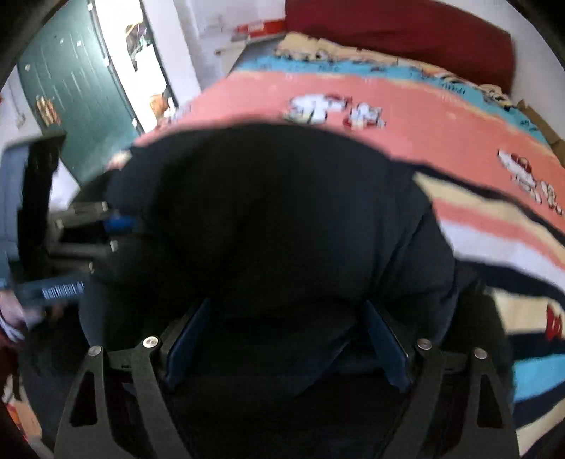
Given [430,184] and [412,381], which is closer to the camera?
[412,381]

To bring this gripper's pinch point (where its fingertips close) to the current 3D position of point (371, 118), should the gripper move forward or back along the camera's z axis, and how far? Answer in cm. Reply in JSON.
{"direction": "forward", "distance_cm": 25.6}

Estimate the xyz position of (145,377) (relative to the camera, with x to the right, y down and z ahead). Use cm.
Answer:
(-4.6, 4.5, 4.8)

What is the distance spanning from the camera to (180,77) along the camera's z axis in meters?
0.893

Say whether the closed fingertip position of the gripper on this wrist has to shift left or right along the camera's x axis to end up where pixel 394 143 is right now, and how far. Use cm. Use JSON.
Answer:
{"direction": "right", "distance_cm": 19.1}

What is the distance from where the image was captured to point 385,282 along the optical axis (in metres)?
0.121

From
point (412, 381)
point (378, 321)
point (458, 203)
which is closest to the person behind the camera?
point (412, 381)

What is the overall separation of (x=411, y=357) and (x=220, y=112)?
0.611 metres

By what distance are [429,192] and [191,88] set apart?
1.326 m

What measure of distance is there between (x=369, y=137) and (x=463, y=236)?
238 millimetres

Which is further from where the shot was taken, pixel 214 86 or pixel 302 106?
pixel 214 86

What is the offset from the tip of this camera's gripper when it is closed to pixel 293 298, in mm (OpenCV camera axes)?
(2, -4, -13)

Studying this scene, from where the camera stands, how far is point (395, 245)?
11.9cm

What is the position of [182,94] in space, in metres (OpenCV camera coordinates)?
(-0.654, -0.895, 1.007)

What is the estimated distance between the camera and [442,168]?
28.4cm

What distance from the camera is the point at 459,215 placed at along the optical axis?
0.733 ft

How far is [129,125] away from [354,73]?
1879 millimetres

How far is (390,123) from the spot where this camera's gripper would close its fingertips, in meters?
0.428

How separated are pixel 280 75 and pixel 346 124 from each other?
504 mm

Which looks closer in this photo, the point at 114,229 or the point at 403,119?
the point at 114,229

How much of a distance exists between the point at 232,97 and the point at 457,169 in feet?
2.057

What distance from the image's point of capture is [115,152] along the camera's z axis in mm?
1338

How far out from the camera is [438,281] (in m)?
0.116

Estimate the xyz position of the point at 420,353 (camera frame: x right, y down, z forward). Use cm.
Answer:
(5.1, 4.4, 6.3)

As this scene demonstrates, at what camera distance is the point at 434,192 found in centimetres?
25.4

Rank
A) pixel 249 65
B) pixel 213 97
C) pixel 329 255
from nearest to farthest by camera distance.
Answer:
1. pixel 329 255
2. pixel 213 97
3. pixel 249 65

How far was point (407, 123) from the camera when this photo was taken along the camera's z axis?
1.212 feet
